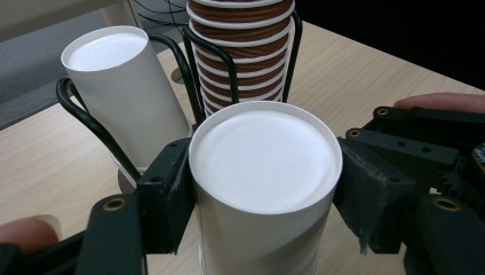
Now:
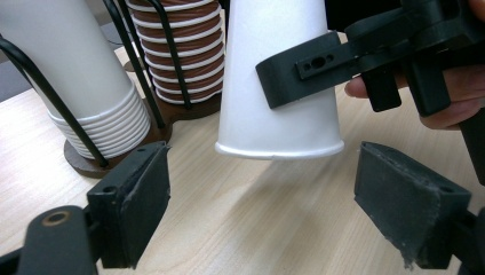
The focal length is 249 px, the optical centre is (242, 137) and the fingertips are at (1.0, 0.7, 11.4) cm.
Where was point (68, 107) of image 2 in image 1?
[130, 159]
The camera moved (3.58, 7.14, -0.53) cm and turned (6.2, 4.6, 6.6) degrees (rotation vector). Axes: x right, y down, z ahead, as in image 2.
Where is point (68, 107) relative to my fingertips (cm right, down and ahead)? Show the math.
In image 1: (130, 159)
Lens distortion: small
With the camera's turn undone = (130, 159) rotated by (-6.2, -4.6, -6.6) degrees = (108, 203)
Disparity in y = 203 - 107 = 96 px
Pixels from centre = 203 - 137 = 66 px
Depth = (focal length * move down - pixels from centre * move ahead) / disparity = (249 * 7.14 - 66 * (-0.53)) / 96 = (1777.86 - (-34.98)) / 96 = 1812.84 / 96 = 18.9 cm
Right of the camera ~ -13.4 cm
Down from the camera ~ -2.4 cm
Offset = (right, down, depth) - fingertips = (-13.4, -2.4, 18.9) - (1.0, 0.7, 11.4) = (-14.4, -3.1, 7.5) cm
Is that point where the fingertips would close? no
